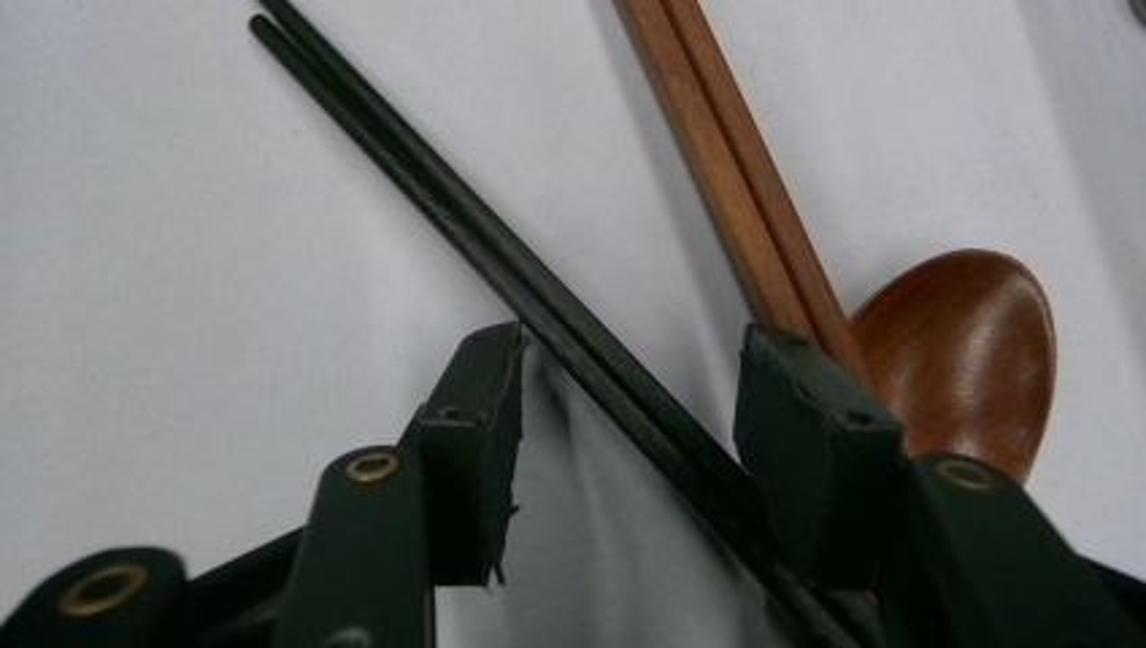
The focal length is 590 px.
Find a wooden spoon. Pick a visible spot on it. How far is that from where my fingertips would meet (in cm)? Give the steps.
Where the fingertips would meet: at (618, 358), depth ≈ 11.2 cm
Wooden spoon: at (968, 352), depth ≈ 10.1 cm
Ahead = object depth - fingertip depth = 10.1 - 11.2 = -1.1 cm
Right of the fingertips ≈ 6.0 cm
Down from the fingertips ≈ -0.2 cm
Straight-line distance = √(ahead² + right² + down²) = √((-1.1)² + 6.0² + (-0.2)²) = 6.1 cm
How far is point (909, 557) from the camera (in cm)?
6.1
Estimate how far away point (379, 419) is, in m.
0.103
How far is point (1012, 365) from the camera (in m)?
0.101
